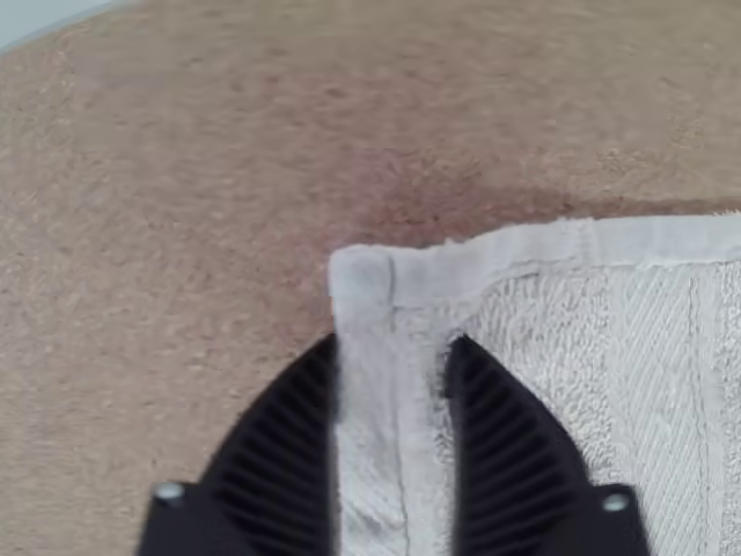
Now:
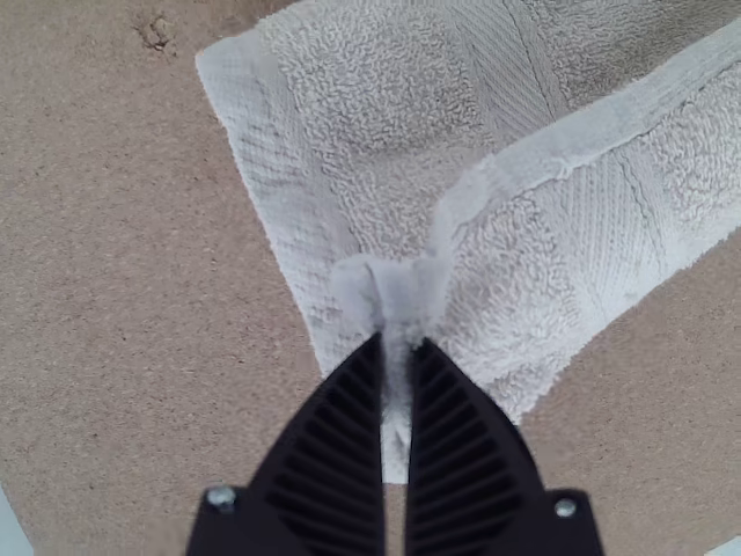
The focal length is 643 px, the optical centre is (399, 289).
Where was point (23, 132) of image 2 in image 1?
out of view
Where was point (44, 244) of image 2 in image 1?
out of view
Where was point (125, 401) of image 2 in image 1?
out of view
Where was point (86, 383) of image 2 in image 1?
out of view
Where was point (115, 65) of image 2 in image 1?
out of view
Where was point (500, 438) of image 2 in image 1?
on the gripper
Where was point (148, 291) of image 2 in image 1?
out of view
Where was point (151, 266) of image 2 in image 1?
out of view
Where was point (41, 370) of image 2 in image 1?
out of view
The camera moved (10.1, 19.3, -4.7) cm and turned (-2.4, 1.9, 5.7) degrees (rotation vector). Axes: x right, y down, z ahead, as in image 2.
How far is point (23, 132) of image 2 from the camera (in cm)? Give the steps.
Same point in image 1: out of view, so can't triangulate
Depth by eye ~ 18.2 cm
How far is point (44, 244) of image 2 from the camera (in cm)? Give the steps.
Same point in image 1: out of view, so can't triangulate
Depth by eye ~ 18.8 cm
